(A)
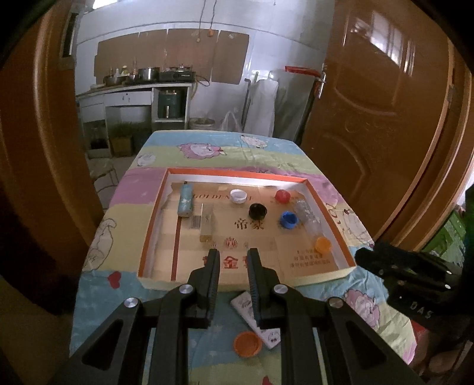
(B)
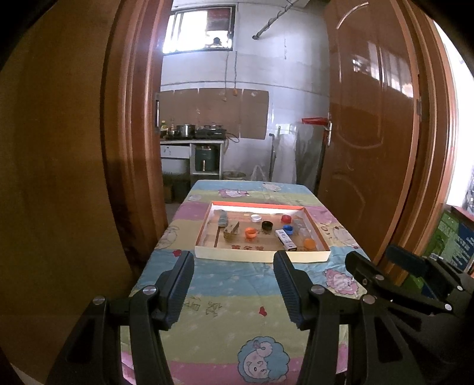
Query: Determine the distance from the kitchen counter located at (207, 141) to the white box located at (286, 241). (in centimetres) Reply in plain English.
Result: Around 156.0 cm, point to point.
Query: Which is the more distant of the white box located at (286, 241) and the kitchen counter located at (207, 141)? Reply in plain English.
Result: My answer is the kitchen counter.
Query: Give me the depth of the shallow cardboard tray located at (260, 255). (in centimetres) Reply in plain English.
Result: I'd estimate 36.5 cm.
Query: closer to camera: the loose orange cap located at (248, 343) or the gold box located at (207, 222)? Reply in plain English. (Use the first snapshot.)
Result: The loose orange cap is nearer.
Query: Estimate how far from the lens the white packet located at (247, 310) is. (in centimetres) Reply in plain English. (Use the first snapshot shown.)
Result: It's roughly 18.6 cm from the lens.
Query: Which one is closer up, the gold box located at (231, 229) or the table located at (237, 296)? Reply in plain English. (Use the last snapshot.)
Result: Pretty sure it's the table.
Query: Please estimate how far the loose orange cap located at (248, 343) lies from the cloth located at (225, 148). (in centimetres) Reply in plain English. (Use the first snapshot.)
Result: ~47.6 cm
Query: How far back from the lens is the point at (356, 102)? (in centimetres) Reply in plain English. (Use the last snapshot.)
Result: The camera is 71.0 cm from the point at (356, 102).
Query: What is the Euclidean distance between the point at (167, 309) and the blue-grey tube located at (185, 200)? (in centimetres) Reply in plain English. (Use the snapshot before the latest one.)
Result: roughly 24.5 cm
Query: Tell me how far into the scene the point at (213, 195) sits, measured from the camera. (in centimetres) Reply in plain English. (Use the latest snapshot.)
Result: 69.9 cm or so.
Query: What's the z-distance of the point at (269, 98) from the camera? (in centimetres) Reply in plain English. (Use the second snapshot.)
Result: 200.5 cm, roughly.
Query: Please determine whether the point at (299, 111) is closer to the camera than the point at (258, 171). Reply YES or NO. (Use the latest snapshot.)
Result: NO.
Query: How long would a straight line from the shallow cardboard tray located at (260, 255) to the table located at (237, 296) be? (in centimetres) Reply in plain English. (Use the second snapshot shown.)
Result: I'd say 10.5 cm.
